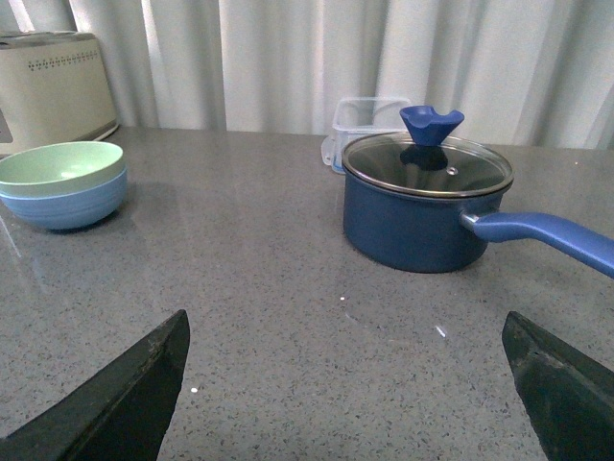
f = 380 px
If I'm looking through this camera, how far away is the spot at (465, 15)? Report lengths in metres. 0.638 metres
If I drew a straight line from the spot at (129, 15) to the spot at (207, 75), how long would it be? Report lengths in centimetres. 17.2 centimetres
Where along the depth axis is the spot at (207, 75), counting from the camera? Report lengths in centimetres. 77.5 centimetres
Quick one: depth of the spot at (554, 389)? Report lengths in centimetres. 8.2 centimetres
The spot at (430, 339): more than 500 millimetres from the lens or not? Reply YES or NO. NO
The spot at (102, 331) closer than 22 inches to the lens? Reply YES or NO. YES
